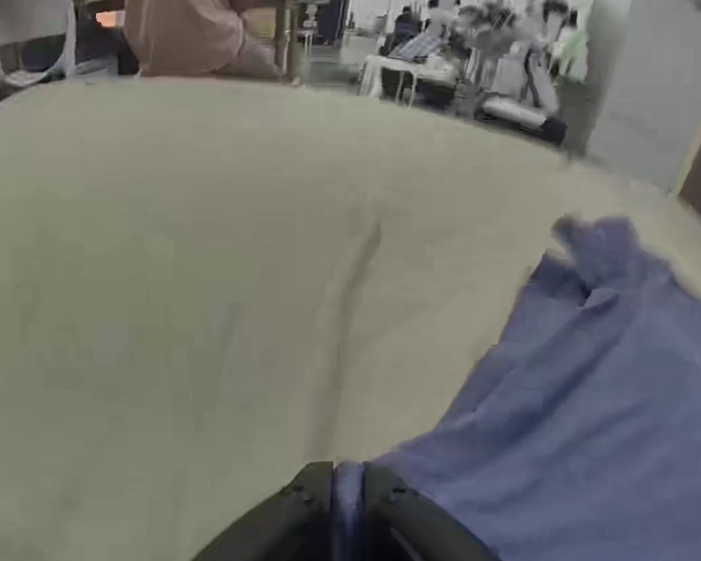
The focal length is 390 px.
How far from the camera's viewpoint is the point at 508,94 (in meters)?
2.96

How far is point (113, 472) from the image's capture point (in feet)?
0.47

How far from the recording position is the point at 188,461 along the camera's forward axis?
0.16 metres

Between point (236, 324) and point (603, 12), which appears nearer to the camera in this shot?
point (236, 324)

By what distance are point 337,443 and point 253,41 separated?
1469 millimetres

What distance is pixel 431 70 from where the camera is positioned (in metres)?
3.23

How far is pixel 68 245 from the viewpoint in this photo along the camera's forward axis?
0.862 ft

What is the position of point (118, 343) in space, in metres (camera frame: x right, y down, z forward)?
(-0.138, 0.036, 0.202)

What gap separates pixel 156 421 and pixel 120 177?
0.30 m

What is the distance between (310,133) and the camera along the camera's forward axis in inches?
21.90

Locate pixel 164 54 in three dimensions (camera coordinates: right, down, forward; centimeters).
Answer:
(-61.0, -76.0, 105.6)

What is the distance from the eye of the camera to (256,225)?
1.067 feet

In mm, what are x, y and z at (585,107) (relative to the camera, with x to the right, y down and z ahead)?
(1967, -1479, 2686)

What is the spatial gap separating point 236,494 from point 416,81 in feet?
12.15

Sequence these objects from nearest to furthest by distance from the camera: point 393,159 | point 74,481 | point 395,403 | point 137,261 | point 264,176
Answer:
1. point 74,481
2. point 395,403
3. point 137,261
4. point 264,176
5. point 393,159

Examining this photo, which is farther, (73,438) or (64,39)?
(64,39)

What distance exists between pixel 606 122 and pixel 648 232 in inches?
106.15

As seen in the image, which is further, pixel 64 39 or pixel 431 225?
pixel 64 39

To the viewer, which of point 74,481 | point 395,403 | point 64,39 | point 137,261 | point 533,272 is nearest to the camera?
point 74,481

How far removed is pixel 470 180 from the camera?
52.4 centimetres

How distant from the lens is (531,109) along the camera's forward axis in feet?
8.44

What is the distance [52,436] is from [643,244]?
739mm

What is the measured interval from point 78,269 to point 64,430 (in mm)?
136
